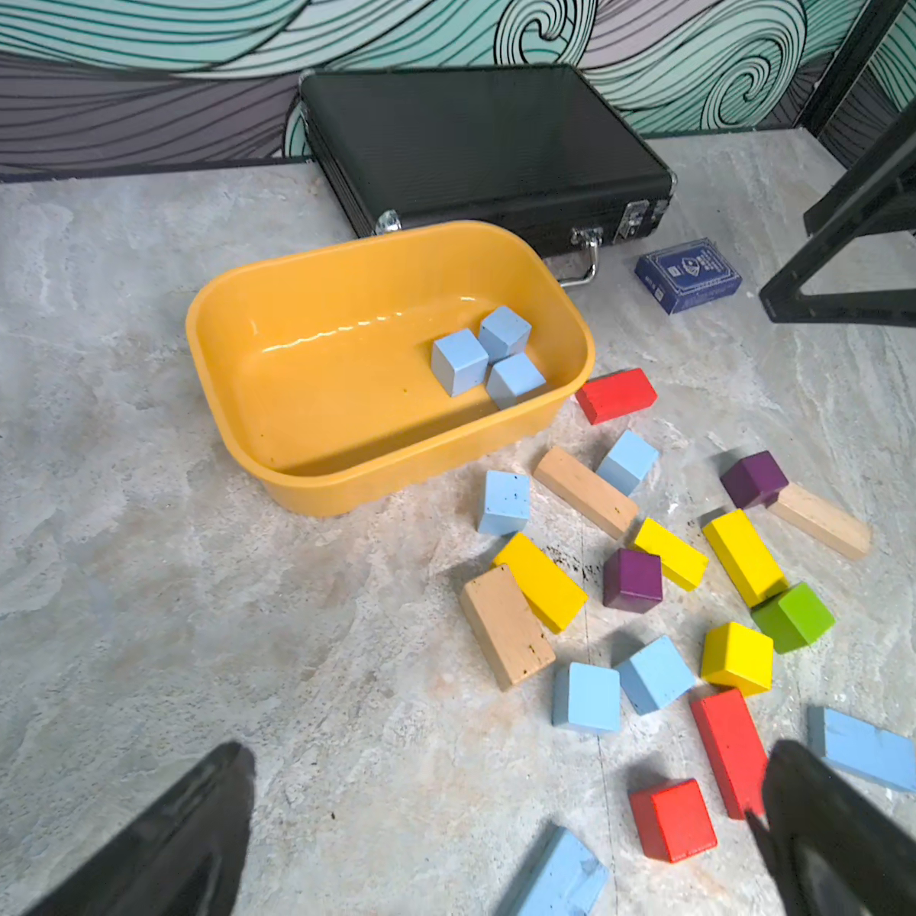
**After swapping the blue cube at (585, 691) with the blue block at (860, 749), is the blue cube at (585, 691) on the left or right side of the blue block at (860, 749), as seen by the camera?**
Right

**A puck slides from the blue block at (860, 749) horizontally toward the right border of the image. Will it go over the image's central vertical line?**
No

